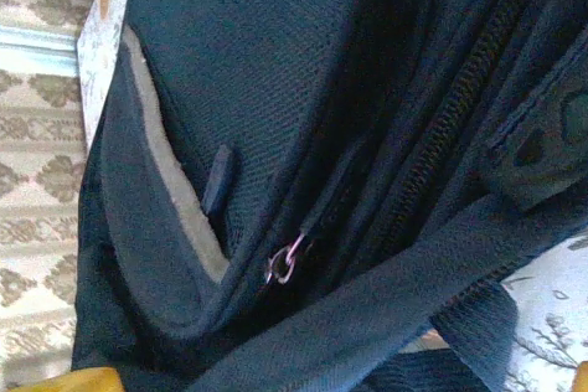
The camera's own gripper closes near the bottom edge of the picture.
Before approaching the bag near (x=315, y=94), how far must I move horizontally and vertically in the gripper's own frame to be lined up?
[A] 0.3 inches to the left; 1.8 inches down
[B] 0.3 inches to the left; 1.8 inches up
B
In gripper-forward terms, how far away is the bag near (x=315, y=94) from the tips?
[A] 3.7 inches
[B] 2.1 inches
B
